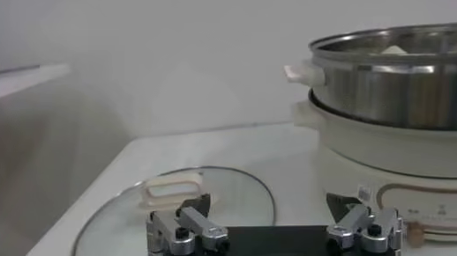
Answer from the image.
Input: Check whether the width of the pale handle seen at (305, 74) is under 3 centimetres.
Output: No.
